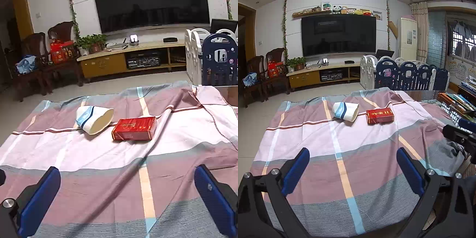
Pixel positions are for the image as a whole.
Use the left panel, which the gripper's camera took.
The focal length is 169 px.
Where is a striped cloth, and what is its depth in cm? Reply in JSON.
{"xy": [145, 175], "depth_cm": 27.9}
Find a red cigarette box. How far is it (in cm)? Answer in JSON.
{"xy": [134, 129], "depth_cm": 35.2}
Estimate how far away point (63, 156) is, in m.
0.357
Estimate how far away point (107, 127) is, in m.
0.425
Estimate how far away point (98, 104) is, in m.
0.533
